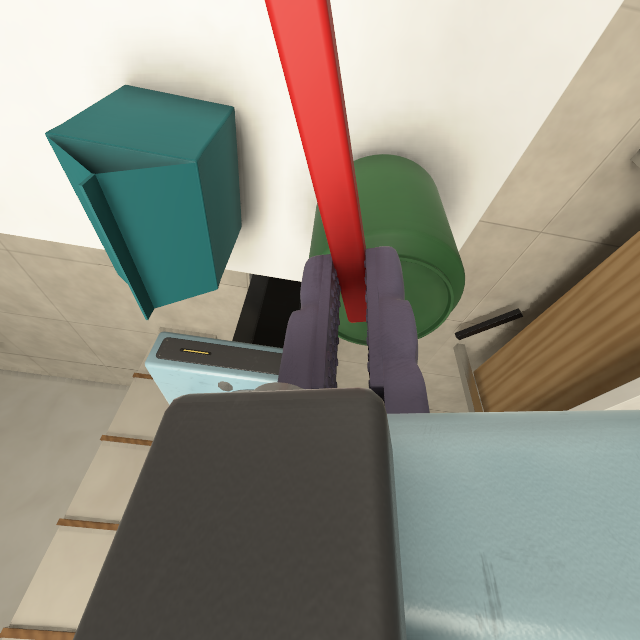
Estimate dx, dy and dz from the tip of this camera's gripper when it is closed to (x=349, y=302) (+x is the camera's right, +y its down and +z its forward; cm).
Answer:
(0.5, 1.3, 0.6)

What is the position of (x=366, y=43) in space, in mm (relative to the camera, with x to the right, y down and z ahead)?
(36, -216, 234)

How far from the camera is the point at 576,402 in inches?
43.14

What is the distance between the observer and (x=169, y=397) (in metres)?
0.637

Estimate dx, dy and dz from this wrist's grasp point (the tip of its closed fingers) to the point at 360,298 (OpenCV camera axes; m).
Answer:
(0.009, 0.011, 0.004)

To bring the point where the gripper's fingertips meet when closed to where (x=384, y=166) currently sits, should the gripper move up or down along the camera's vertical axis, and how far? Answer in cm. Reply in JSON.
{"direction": "up", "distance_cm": 11.7}

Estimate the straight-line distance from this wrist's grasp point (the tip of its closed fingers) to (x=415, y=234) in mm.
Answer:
117

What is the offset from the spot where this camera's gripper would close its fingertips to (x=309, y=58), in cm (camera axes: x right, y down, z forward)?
(-1.0, -3.6, -5.3)

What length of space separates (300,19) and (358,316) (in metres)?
0.094

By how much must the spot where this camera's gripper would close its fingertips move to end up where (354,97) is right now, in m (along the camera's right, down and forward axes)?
(0.023, -0.175, 0.144)

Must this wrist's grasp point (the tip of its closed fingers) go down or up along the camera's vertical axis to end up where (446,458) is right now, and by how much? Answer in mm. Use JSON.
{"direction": "down", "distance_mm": 43}

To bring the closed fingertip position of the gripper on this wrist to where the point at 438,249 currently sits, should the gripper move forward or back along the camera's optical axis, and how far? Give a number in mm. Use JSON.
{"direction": "forward", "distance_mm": 97}

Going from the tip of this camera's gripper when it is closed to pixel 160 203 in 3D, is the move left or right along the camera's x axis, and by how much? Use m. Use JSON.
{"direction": "left", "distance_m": 0.121}

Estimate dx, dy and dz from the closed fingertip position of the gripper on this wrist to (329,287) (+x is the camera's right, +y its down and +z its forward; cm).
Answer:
(-0.4, 0.9, -1.7)

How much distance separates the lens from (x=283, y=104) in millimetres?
269

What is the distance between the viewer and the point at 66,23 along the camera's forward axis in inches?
9.33

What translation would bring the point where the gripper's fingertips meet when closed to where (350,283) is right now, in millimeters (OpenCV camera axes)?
(4, 6, -2)

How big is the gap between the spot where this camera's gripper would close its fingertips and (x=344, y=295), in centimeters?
1.1
